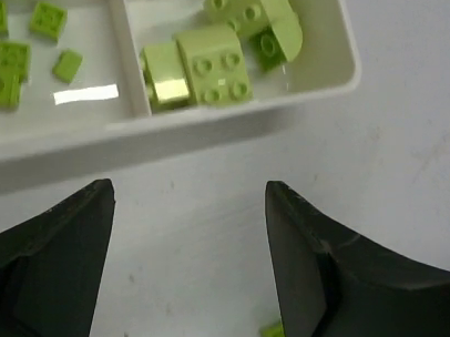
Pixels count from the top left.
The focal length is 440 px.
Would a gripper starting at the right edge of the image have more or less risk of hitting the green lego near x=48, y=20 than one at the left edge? less
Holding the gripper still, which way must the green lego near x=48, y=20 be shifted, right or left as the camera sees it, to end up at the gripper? right
